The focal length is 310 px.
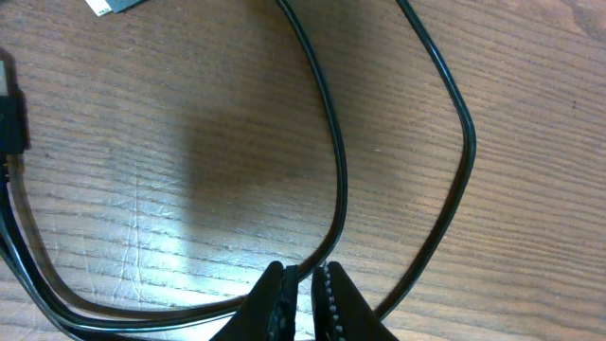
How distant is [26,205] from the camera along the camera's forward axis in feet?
0.380

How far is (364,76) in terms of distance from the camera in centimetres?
13.9

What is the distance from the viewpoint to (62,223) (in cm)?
11.9

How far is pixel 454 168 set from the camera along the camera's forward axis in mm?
153

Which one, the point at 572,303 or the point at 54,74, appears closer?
the point at 54,74

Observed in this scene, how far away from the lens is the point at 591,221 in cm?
17.6

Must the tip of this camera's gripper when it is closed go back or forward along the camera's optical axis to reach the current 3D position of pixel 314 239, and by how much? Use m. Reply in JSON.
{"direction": "forward", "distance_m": 0.046}

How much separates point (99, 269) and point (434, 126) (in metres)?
0.160

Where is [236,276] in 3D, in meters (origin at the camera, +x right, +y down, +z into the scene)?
(-0.030, 0.046, 0.135)

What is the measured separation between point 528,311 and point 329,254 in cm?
12.6

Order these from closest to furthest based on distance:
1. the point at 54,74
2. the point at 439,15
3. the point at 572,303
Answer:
the point at 54,74, the point at 439,15, the point at 572,303

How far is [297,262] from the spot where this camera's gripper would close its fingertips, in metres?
0.046

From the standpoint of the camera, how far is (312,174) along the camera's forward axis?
138 millimetres

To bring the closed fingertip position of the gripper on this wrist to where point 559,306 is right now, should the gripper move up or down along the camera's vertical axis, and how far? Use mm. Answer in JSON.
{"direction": "down", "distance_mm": 45}

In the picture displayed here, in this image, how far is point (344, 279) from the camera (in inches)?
3.09

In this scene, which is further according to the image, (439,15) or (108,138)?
(439,15)

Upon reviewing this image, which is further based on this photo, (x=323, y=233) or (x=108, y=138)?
(x=323, y=233)

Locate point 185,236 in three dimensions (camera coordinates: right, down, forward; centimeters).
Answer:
(-5.0, 2.8, 12.9)

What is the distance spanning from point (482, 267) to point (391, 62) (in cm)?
11.7

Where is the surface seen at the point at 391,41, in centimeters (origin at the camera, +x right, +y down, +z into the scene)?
(3.9, -5.9, 14.0)

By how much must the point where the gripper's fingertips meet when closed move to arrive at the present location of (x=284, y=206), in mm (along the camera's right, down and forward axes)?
(-8, -18, 42)

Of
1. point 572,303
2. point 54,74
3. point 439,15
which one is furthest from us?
point 572,303

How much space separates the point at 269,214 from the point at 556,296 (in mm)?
174

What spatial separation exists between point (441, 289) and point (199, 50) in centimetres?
16.2

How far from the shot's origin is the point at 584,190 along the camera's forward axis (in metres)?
0.173

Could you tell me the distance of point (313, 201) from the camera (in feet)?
0.457

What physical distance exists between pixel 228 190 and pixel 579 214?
195 mm
